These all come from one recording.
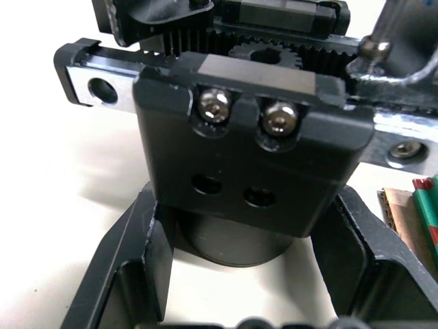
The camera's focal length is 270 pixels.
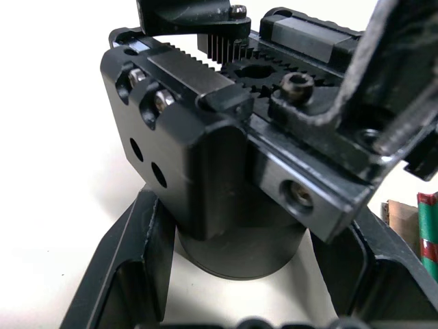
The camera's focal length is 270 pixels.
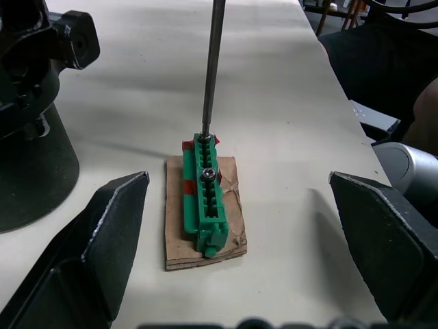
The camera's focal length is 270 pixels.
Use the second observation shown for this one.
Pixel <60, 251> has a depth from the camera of 9 cm.
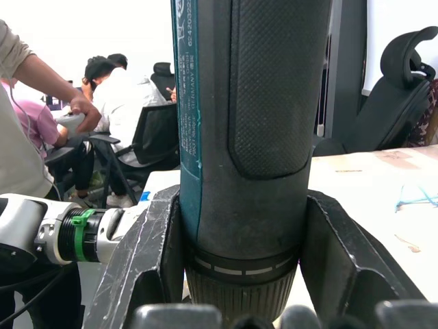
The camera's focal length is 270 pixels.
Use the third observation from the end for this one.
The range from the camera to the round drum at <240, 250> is 7 cm.
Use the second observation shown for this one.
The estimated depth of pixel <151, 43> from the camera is 6 cm.
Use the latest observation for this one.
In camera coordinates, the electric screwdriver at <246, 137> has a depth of 6 cm.
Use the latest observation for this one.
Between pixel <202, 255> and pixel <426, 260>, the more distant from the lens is pixel <426, 260>.
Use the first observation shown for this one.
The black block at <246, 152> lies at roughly 5 cm from the camera.
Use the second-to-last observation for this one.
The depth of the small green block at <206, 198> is 9 cm.
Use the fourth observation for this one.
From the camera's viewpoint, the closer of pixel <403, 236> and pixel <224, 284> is pixel <224, 284>.
